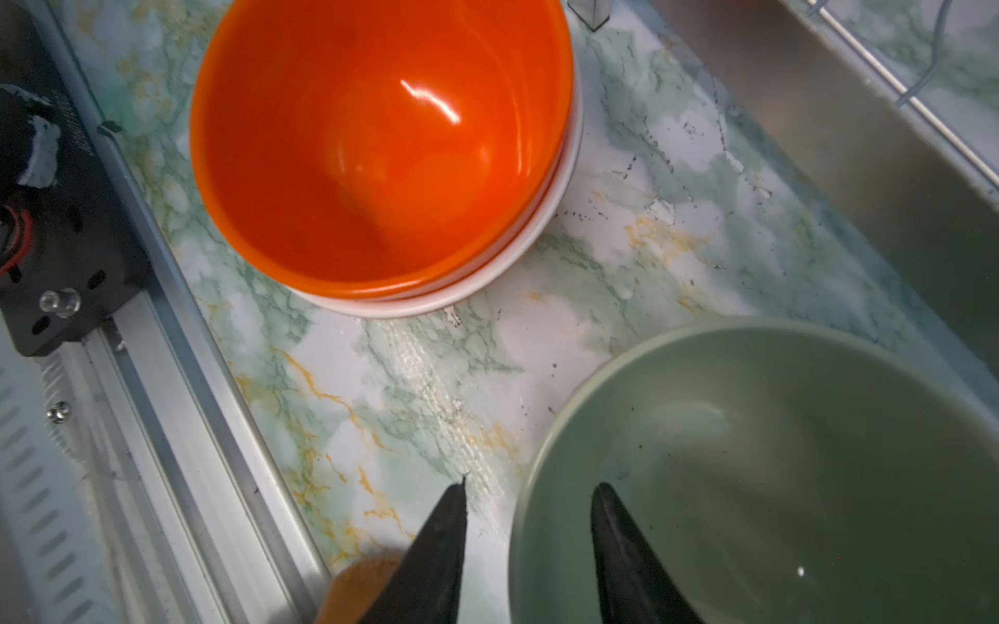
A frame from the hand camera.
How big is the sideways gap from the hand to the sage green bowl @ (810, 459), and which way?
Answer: 9 centimetres to the right
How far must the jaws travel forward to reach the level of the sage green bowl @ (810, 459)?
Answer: roughly 2 centimetres
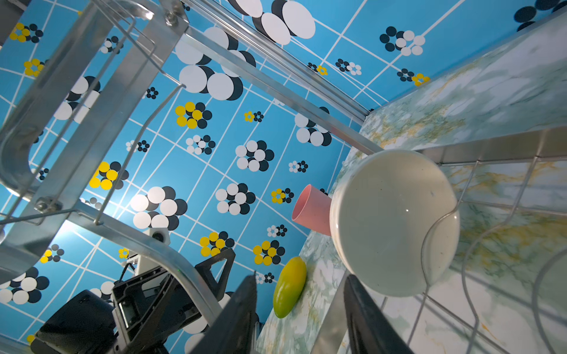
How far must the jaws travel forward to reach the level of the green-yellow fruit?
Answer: roughly 22 centimetres
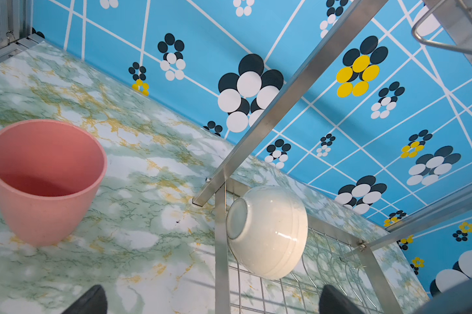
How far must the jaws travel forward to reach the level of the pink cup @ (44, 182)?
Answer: roughly 14 centimetres
